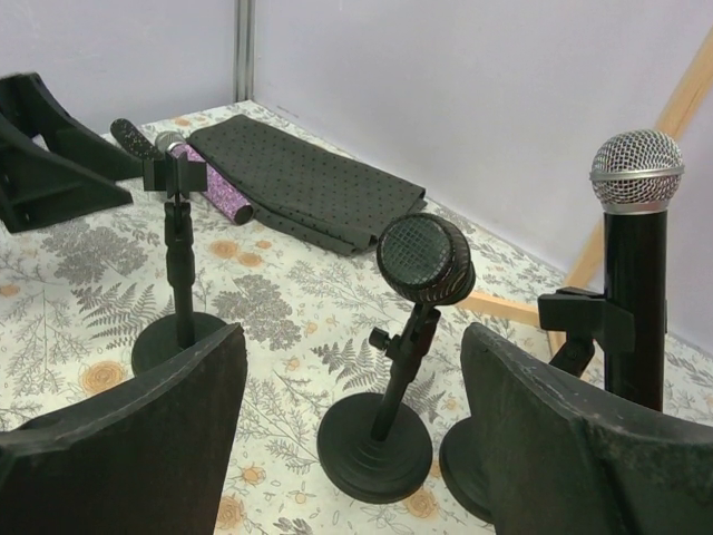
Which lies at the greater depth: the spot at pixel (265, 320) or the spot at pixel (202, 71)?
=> the spot at pixel (202, 71)
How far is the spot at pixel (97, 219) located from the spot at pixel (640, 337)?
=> approx. 65 centimetres
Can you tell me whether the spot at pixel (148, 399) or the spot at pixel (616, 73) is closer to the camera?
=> the spot at pixel (148, 399)
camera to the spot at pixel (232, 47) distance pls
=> approx. 100 centimetres
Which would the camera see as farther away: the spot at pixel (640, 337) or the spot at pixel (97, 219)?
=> the spot at pixel (97, 219)
